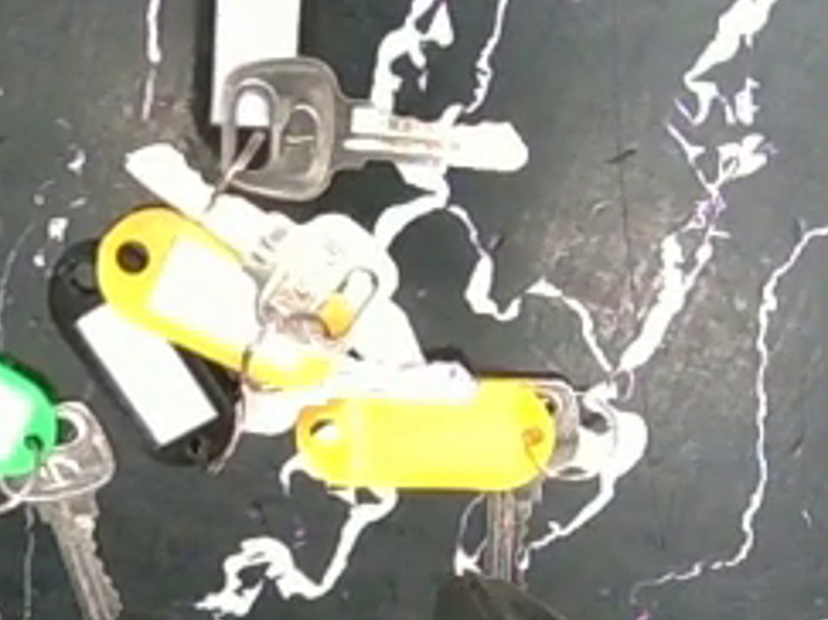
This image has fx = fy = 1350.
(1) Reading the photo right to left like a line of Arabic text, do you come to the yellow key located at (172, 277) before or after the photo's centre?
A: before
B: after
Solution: B
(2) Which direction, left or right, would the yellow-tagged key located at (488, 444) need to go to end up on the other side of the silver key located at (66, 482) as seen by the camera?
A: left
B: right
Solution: A
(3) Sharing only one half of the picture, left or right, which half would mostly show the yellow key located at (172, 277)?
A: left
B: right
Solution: A
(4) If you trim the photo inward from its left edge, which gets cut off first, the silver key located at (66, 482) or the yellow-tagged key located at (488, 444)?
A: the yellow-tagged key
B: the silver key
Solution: B
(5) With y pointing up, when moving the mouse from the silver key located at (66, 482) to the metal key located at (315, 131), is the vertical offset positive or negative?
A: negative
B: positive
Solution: B
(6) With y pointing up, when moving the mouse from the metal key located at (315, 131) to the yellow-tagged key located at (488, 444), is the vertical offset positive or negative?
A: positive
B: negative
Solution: B
